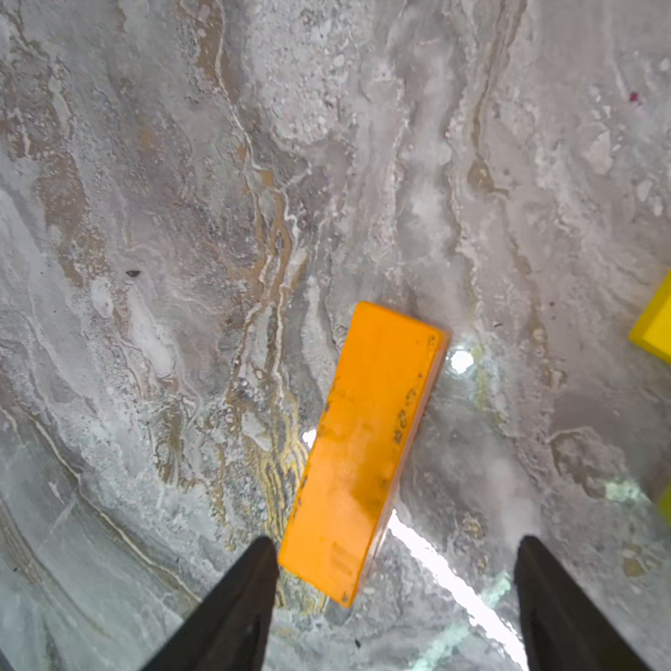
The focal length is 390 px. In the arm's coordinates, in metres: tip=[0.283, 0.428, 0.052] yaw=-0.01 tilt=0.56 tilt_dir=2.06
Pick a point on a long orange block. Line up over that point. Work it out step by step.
Long orange block: at (364, 448)
Where the gripper would land: (424, 505)
Gap right in the picture ≈ -0.016 m
Gap up in the picture ≈ 0.020 m
Picture right, in the arm's axes = (cos(yaw), sin(yaw)) = (cos(-0.01), sin(-0.01)) = (1.000, -0.010)
Picture up, in the arm's axes = (-sin(yaw), cos(yaw)) = (0.010, 1.000)
Move = gap right × picture right + gap up × picture up = -0.016 × (1.000, -0.010) + 0.020 × (0.010, 1.000) = (-0.016, 0.020) m
Target = tip + move = (0.283, 0.428) + (-0.016, 0.020) = (0.267, 0.448) m
Length of the move = √((-0.016)² + 0.020²) = 0.026 m
Lined up already (within 0.02 m)? 0.026 ≥ 0.02, so no
